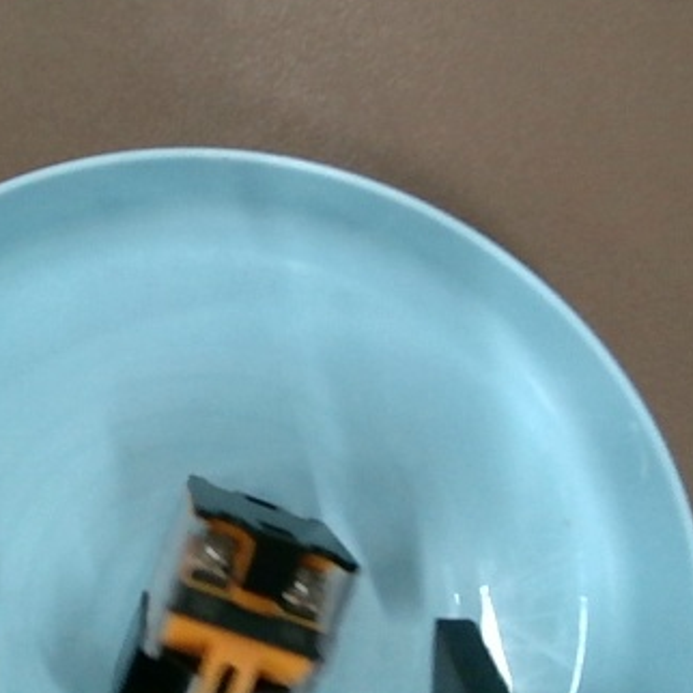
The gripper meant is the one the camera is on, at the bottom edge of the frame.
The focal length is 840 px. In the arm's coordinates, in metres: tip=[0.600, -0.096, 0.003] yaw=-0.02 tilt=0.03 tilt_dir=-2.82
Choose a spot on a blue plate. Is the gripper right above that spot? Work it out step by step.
Blue plate: pixel (214, 306)
Going straight down, the gripper lands at: (210, 671)
Offset right in the image: about 0.003 m
Offset up in the image: about 0.072 m
Image right, in the arm's axes = (cos(yaw), sin(yaw)) = (cos(-0.02), sin(-0.02)) = (1.000, -0.020)
Image up, in the arm's axes = (-sin(yaw), cos(yaw)) = (0.020, 1.000)
Move = offset right * image right + offset up * image up = 0.003 * (1.000, -0.020) + 0.072 * (0.020, 1.000) = (0.004, 0.072) m
Target = tip + move = (0.600, -0.096) + (0.004, 0.072) = (0.604, -0.024) m
Distance to move = sqrt(0.004^2 + 0.072^2) = 0.072 m
Lined up (within 0.02 m)? 0.072 >= 0.02, so no
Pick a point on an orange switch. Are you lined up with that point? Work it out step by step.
Orange switch: pixel (235, 629)
Going straight down, the gripper lands at: (210, 671)
Offset right in the image: about 0.008 m
Offset up in the image: about 0.024 m
Image right, in the arm's axes = (cos(yaw), sin(yaw)) = (cos(-0.02), sin(-0.02)) = (1.000, -0.020)
Image up, in the arm's axes = (-sin(yaw), cos(yaw)) = (0.020, 1.000)
Move = offset right * image right + offset up * image up = 0.008 * (1.000, -0.020) + 0.024 * (0.020, 1.000) = (0.008, 0.024) m
Target = tip + move = (0.600, -0.096) + (0.008, 0.024) = (0.608, -0.072) m
Distance to move = sqrt(0.008^2 + 0.024^2) = 0.025 m
Lined up (within 0.02 m)? 0.025 >= 0.02, so no
